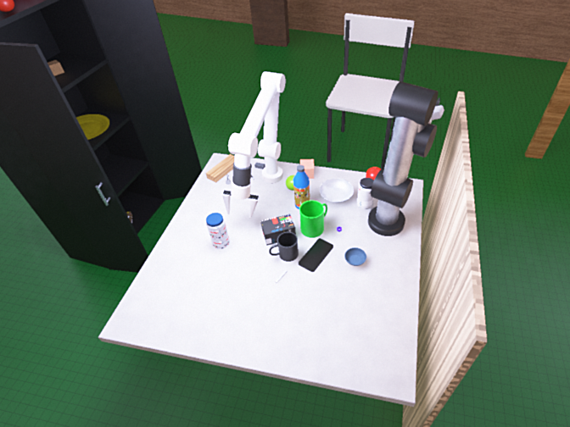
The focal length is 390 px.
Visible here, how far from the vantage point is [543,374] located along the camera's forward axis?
1.651 meters

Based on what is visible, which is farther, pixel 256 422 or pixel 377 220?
pixel 256 422

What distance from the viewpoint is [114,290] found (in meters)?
2.142

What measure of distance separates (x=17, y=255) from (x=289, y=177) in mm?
1715

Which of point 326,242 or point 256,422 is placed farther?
point 256,422

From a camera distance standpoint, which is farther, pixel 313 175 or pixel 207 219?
pixel 313 175

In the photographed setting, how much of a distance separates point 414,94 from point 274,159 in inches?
26.84

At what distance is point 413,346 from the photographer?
117.8 cm

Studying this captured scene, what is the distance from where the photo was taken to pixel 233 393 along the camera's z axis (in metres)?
1.722

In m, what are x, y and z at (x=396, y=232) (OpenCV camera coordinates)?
(0.426, 0.072, 1.470)

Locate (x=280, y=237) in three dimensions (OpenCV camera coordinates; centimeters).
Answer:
(-1.4, 8.6, 142.5)

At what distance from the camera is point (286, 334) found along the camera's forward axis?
1.243 m

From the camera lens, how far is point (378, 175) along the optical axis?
4.495 feet

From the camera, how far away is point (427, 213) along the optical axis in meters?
1.751

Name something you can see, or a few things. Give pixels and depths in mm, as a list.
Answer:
- mug (315, 224): 1448 mm
- block (220, 169): 1773 mm
- bowl (355, 256): 1425 mm

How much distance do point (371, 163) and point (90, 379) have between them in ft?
6.669

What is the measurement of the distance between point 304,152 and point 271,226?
146.7 cm

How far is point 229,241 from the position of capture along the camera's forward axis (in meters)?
1.502
